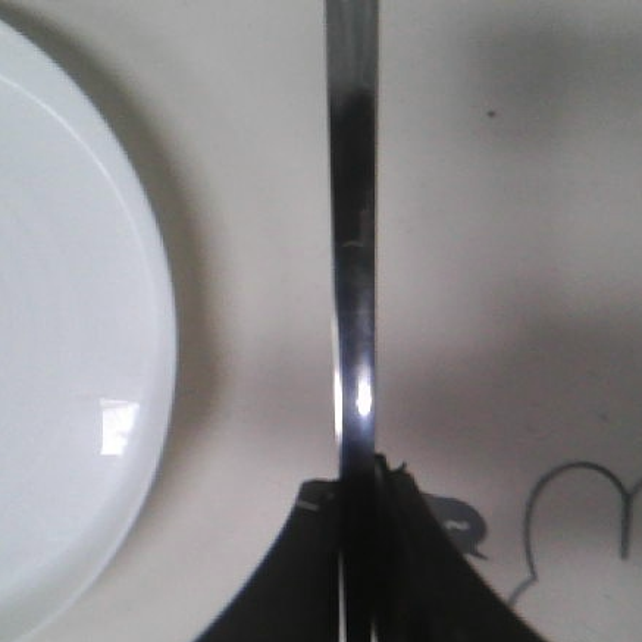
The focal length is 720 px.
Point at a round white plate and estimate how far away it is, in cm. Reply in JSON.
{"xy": [30, 315], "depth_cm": 19.9}
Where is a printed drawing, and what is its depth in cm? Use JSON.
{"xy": [630, 588], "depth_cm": 18.4}
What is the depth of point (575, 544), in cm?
18.6
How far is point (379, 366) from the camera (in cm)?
19.0
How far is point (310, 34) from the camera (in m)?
0.187
